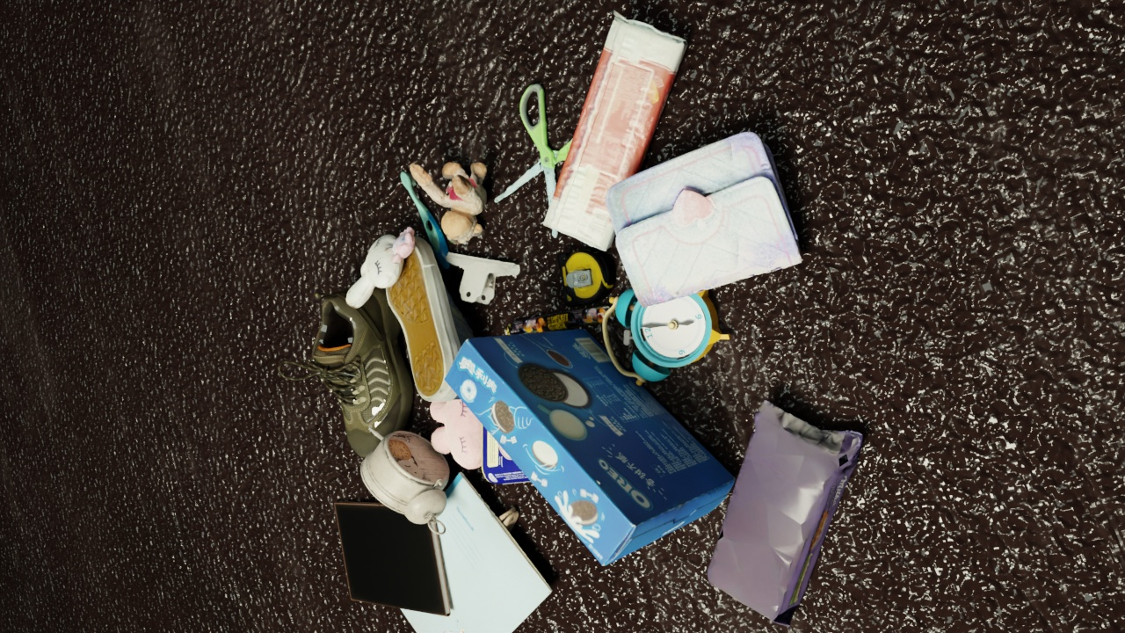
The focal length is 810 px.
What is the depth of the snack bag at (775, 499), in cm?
76.4
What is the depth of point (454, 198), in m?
0.897
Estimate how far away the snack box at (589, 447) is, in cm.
77.7
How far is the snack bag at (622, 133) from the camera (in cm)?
82.2
